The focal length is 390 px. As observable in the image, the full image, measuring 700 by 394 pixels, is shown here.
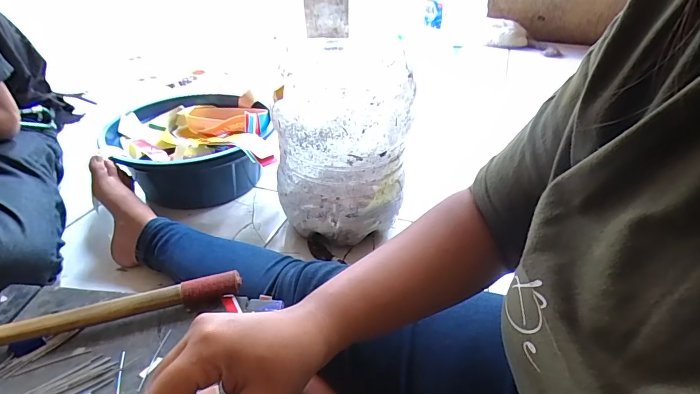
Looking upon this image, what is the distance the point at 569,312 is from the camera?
0.601ft

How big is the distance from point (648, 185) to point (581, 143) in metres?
0.053

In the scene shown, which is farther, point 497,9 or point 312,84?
point 497,9

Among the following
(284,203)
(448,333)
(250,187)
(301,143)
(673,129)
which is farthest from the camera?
(250,187)

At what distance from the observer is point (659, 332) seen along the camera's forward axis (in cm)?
15.8

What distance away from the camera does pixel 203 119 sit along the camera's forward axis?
3.171ft

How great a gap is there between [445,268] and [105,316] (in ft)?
0.964

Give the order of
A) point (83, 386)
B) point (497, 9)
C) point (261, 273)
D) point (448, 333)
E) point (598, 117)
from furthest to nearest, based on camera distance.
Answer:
point (497, 9)
point (261, 273)
point (448, 333)
point (83, 386)
point (598, 117)

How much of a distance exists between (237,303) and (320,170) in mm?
300

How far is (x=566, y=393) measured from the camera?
0.567 ft

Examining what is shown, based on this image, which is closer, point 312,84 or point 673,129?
point 673,129

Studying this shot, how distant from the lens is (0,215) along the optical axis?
0.597 meters

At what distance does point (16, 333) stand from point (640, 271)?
438 millimetres

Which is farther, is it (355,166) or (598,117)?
(355,166)

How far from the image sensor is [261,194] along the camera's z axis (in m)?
0.876

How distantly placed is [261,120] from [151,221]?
0.994 feet

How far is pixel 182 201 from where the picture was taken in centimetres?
81.7

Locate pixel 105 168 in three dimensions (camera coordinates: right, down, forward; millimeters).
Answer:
(-432, -50, 690)

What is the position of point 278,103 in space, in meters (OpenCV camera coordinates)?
(-0.109, -0.144, 0.601)

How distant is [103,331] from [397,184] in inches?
18.84

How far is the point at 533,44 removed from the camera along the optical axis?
1970 mm

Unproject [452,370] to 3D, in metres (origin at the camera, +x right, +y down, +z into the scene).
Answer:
(0.098, 0.165, 0.373)

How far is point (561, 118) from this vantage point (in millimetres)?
251
